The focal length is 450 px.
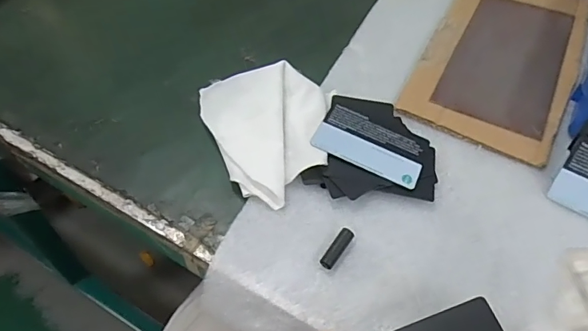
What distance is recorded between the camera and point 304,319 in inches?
11.53

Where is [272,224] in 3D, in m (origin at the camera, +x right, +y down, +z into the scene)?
(-0.016, 0.042, 0.327)

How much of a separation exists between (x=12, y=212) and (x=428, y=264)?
589 mm

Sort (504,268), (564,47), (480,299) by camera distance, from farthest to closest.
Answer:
(564,47)
(504,268)
(480,299)

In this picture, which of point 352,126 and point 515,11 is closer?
point 352,126

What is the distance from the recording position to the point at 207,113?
37.0 cm

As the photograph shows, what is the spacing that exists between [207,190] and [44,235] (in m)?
0.523

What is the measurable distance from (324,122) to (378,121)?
0.046 m

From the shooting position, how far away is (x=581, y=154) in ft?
1.130

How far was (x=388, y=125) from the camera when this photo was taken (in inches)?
14.56

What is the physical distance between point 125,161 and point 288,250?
14.6 centimetres

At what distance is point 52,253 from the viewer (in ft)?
2.512

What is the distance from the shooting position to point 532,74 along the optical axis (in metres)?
0.419

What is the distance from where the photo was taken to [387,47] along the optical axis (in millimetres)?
441

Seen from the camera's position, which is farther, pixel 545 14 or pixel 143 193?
pixel 545 14

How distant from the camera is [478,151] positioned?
37.4cm

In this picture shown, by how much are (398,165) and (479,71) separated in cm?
14.3

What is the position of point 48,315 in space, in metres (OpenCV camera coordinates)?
(-0.533, 0.327, 0.982)

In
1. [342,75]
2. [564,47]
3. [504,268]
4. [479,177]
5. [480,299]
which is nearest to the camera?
[480,299]

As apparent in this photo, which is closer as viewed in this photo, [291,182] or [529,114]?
[291,182]

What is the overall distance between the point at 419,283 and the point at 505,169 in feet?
0.425

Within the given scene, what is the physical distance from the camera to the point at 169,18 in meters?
0.456

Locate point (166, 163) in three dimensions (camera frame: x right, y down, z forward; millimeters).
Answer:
(-100, -2, 353)
